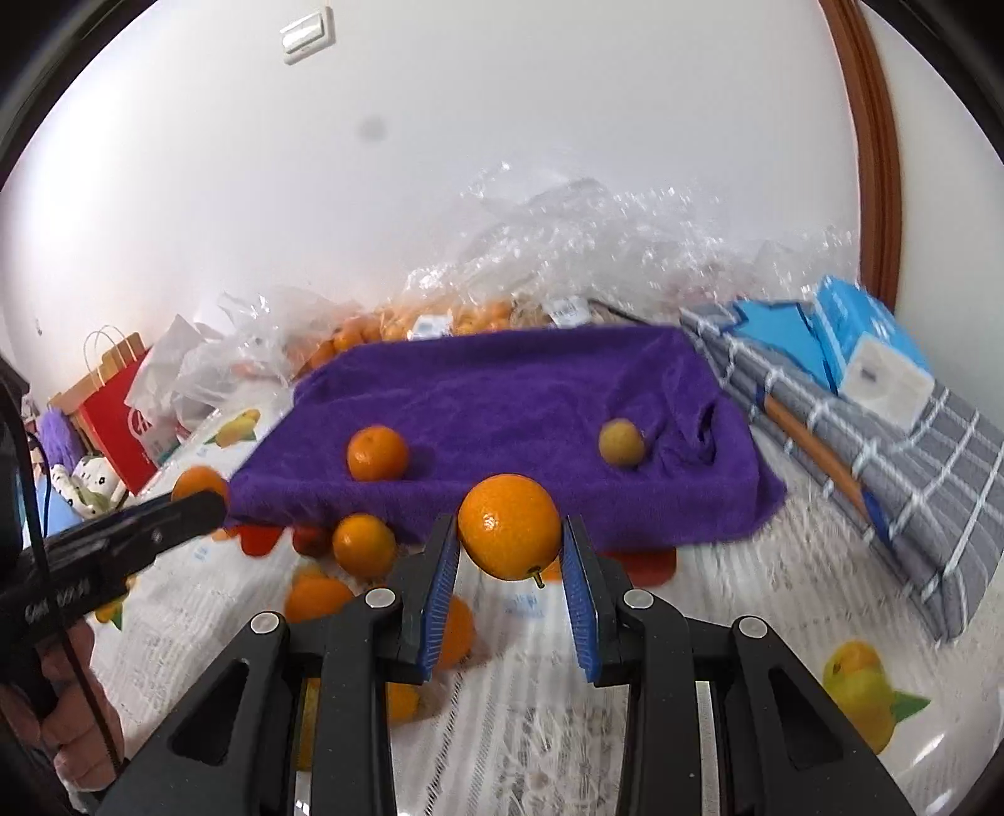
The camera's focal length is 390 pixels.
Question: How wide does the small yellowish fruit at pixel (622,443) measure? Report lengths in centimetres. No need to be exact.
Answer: 3 cm

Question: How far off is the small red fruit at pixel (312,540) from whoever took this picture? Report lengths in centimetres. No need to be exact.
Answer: 20 cm

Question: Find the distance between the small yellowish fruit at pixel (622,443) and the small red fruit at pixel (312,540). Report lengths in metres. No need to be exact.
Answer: 0.19 m

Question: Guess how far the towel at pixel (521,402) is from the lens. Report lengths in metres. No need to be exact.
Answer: 0.31 m

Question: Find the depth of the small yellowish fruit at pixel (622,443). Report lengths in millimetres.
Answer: 219 mm

